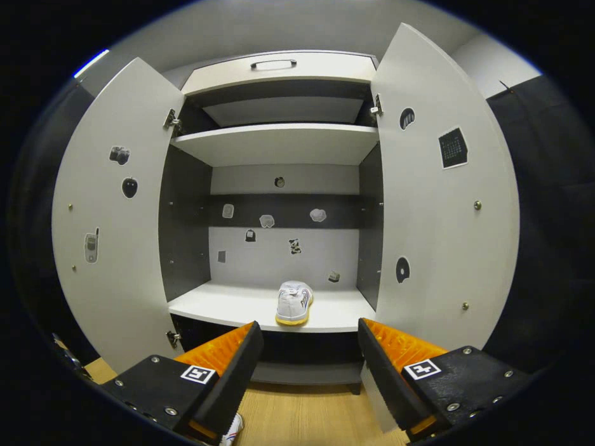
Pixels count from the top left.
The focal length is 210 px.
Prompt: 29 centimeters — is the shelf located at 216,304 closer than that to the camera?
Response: No.

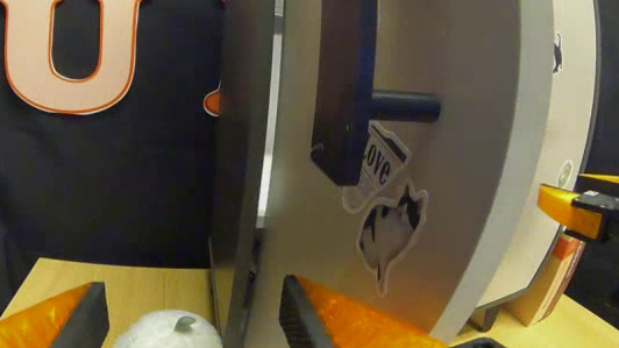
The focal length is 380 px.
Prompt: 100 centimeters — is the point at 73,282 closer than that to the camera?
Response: Yes.

